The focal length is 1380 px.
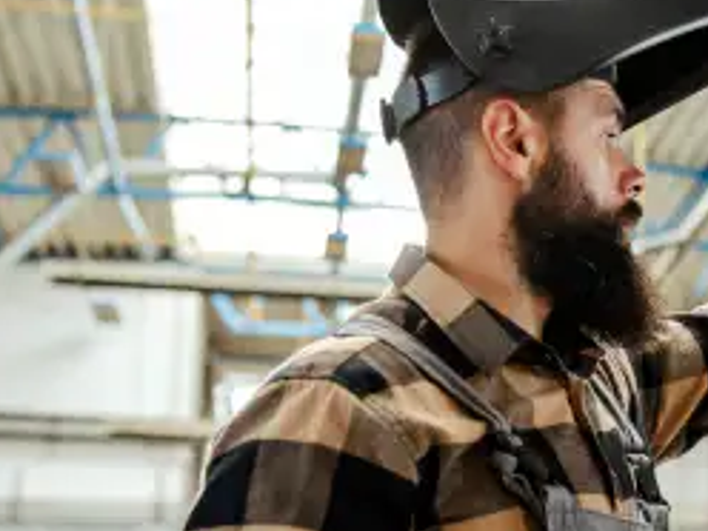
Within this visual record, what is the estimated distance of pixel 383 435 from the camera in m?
1.17

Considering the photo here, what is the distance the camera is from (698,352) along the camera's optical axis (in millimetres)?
1632

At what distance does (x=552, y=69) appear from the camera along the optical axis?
131 centimetres

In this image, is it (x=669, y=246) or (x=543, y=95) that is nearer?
(x=543, y=95)

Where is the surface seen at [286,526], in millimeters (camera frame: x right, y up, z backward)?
(-54, -210, -1109)

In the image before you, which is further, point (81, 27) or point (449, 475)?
point (81, 27)

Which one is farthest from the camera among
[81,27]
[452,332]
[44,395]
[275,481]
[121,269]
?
[44,395]

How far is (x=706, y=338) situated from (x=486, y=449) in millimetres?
519

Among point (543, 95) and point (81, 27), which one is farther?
point (81, 27)

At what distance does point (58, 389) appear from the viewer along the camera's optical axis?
39.4ft

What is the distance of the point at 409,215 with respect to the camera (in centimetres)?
1098

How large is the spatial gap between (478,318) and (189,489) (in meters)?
10.3

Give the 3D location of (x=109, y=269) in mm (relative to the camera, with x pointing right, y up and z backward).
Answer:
(-1147, -24, -6675)

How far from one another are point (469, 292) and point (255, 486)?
13.5 inches

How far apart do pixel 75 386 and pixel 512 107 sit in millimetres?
11034

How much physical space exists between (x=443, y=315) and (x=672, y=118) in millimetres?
8783

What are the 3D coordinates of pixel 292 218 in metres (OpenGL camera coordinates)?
(-0.49, 0.38, -11.42)

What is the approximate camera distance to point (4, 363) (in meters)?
12.1

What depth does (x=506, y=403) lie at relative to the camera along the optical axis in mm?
1339

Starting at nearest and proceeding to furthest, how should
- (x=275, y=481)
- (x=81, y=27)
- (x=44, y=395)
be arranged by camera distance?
(x=275, y=481)
(x=81, y=27)
(x=44, y=395)

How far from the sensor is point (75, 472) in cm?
1222

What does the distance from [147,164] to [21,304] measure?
3.43 m

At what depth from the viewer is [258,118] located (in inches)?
378
